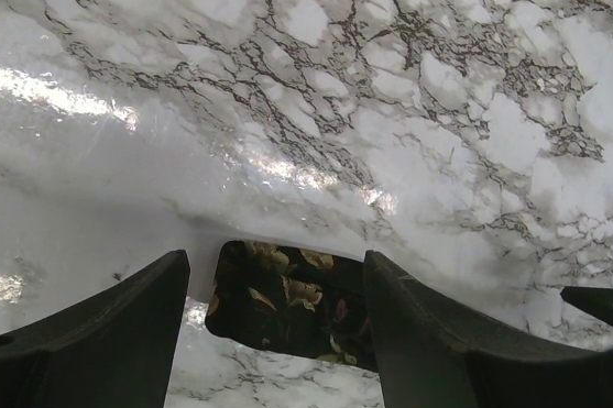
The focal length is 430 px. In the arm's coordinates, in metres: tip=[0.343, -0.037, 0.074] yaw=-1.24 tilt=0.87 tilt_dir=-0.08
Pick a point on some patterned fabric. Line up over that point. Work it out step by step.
Patterned fabric: at (286, 300)
Where the gripper would land: (224, 236)
Error right in the picture ≈ 0.027 m
Error up in the picture ≈ -0.032 m
Picture right, in the arm's axes = (cos(yaw), sin(yaw)) = (cos(-1.24), sin(-1.24)) = (0.325, -0.946)
Picture up, in the arm's axes = (-sin(yaw), cos(yaw)) = (0.946, 0.325)
Move = error right × picture right + error up × picture up = 0.027 × (0.325, -0.946) + (-0.032) × (0.946, 0.325) = (-0.021, -0.036) m
New position = tip + move = (0.343, -0.037) + (-0.021, -0.036) = (0.322, -0.073) m
Length of the move = √((-0.021)² + (-0.036)²) = 0.042 m
Lined up to begin with (within 0.02 m)? 0.042 ≥ 0.02, so no
